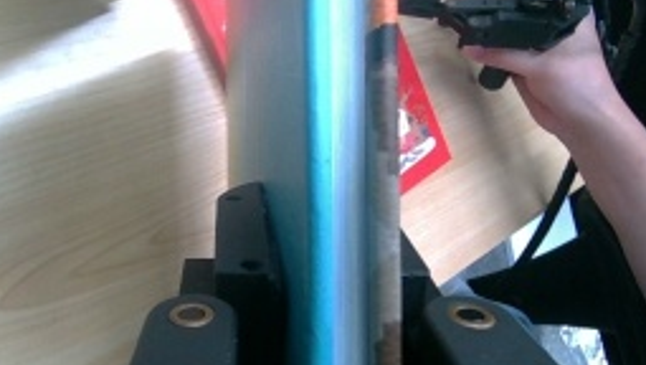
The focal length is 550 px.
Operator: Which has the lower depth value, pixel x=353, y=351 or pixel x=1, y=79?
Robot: pixel x=353, y=351
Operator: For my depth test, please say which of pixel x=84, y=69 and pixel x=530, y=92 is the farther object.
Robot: pixel x=530, y=92
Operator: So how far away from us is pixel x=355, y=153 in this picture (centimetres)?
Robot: 7.1 centimeters
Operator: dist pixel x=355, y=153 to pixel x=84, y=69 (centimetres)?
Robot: 27.0 centimeters
